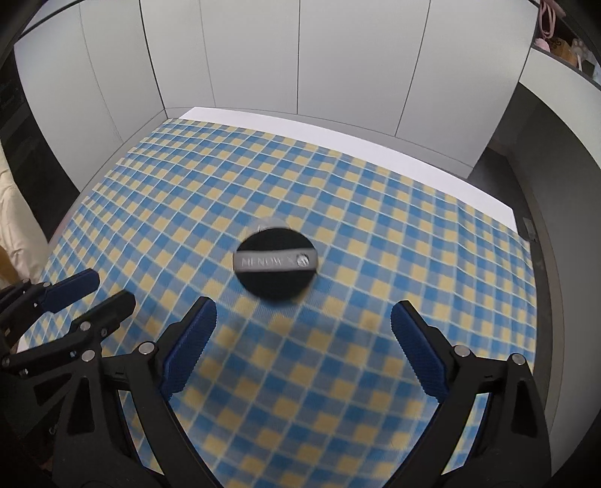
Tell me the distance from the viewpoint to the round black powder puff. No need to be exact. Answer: Roughly 15 centimetres from the viewpoint.
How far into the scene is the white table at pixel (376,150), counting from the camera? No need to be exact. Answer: Around 26 centimetres.
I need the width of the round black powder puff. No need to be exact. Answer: Probably around 5 centimetres.
